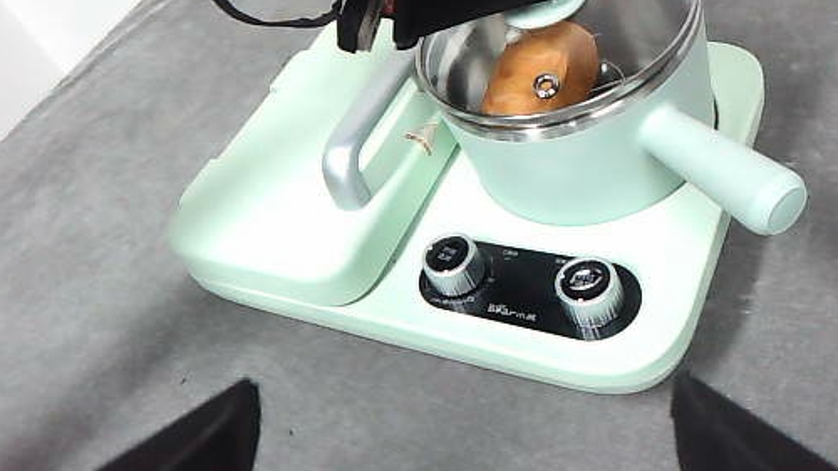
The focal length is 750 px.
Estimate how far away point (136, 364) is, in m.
0.57
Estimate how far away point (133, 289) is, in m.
0.62
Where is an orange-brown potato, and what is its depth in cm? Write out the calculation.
Location: (560, 51)
Opposite edges: (488, 84), (598, 54)
Size in the image = √((598 - 488)² + (84 - 54)²) = 114 px
Real size ≈ 6.2 cm
Depth = focal length × real size / size in the image = 750 × 6.2 / 114 = 40.8 cm
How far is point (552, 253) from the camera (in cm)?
42.6
